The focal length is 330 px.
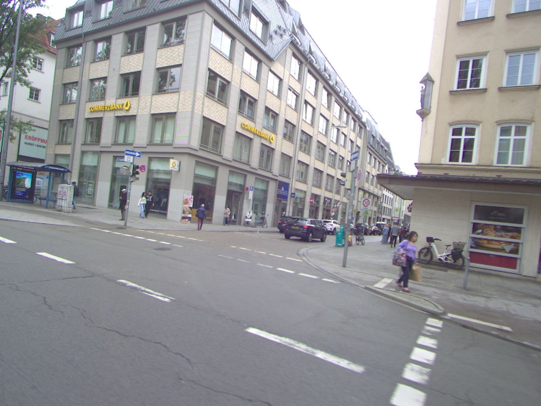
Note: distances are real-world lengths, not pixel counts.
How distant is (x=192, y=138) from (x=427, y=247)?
16.0 meters

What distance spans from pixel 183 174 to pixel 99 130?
14611 millimetres

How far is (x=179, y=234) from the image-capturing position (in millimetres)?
15851

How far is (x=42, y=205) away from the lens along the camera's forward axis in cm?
2213

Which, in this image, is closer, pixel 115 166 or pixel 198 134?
pixel 198 134

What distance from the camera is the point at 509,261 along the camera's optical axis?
13.9m

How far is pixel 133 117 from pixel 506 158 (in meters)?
24.8

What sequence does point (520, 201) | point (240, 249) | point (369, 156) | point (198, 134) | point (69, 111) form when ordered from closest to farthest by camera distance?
point (240, 249) < point (520, 201) < point (198, 134) < point (69, 111) < point (369, 156)

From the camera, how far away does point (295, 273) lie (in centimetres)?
907

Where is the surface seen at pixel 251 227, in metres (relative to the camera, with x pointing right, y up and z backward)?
(-1.69, -2.04, -28.69)

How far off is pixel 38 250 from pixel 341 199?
47778mm

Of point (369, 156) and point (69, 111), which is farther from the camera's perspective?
point (369, 156)

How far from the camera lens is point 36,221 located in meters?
13.7

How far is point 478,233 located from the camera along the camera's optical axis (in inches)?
563

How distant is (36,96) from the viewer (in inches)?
1660

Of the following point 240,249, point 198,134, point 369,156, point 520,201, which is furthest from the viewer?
point 369,156

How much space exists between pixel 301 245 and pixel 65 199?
1399cm

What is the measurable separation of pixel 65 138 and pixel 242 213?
17985mm

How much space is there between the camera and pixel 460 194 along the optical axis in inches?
578

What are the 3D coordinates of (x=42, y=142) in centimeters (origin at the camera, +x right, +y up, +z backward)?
(-2707, 689, -3909)

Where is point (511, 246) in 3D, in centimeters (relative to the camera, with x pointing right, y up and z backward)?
(981, -170, -1384)

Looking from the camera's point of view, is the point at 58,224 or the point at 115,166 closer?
the point at 58,224

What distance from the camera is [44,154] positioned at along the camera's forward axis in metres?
39.3
